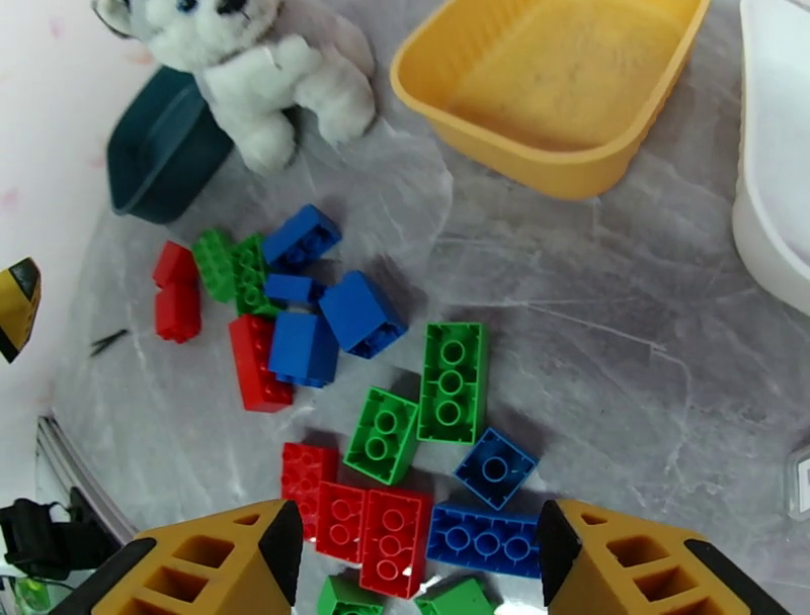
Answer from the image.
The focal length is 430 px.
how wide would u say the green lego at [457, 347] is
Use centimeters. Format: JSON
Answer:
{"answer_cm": 3.4}
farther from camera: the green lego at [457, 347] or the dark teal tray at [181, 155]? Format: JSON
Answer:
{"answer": "dark teal tray"}
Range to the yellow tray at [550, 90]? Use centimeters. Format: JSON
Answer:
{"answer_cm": 26.1}
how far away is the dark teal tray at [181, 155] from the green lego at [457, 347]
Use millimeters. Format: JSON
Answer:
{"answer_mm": 310}
